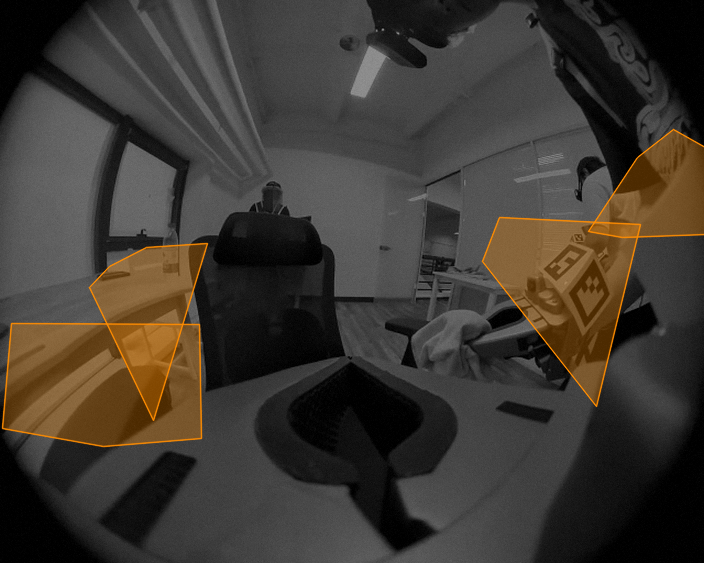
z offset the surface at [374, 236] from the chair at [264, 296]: 2.51 metres
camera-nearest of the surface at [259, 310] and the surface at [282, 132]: The surface at [259, 310]
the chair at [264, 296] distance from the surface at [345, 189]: 2.81 metres
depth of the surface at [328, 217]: 2.79 metres
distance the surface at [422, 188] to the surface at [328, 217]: 2.11 metres
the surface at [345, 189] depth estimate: 2.78 metres
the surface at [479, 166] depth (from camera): 1.79 metres
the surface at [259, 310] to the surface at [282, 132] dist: 3.50 metres
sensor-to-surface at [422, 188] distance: 3.09 metres
